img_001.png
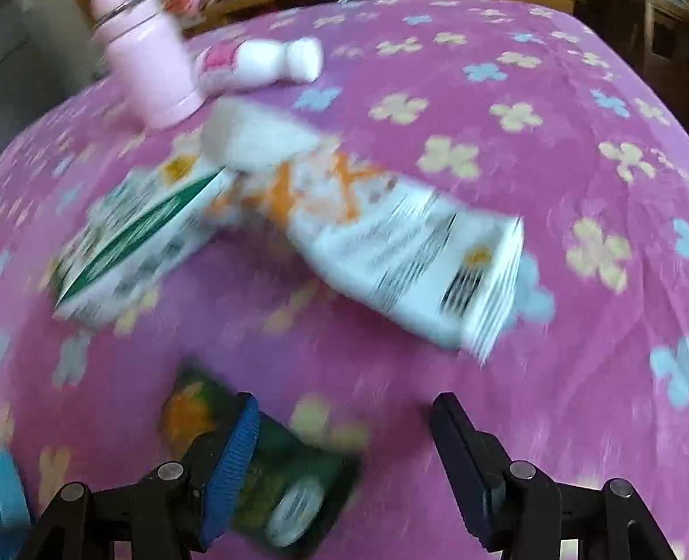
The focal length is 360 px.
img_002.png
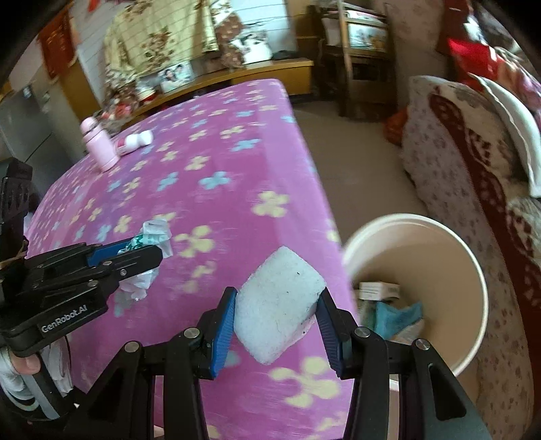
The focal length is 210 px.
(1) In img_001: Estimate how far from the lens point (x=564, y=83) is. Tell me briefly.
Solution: The photo places point (x=564, y=83) at a depth of 0.232 metres.
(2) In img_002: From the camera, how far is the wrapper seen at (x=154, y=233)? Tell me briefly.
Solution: The depth of the wrapper seen at (x=154, y=233) is 0.140 metres.
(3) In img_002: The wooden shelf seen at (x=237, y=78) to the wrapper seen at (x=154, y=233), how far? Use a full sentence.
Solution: The distance from the wooden shelf seen at (x=237, y=78) to the wrapper seen at (x=154, y=233) is 1.398 metres.
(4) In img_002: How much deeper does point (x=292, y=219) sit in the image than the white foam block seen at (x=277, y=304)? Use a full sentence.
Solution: Along the optical axis, point (x=292, y=219) lies beyond the white foam block seen at (x=277, y=304) by 0.115 metres.
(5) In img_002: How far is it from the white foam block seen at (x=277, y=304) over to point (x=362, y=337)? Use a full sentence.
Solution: Between the white foam block seen at (x=277, y=304) and point (x=362, y=337), the distance is 0.045 metres.
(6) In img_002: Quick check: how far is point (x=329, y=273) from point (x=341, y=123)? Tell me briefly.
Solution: As the crow flies, point (x=329, y=273) to point (x=341, y=123) is 1.309 metres.
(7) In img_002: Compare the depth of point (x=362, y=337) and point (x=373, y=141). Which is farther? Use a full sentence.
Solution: Comparing how far point (x=362, y=337) and point (x=373, y=141) are from the camera, the farther is point (x=373, y=141).
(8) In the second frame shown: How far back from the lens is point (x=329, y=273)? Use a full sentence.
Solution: Relative to the camera, point (x=329, y=273) sits at a depth of 0.176 metres.
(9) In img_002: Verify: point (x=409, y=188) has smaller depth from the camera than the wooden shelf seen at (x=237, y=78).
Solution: yes
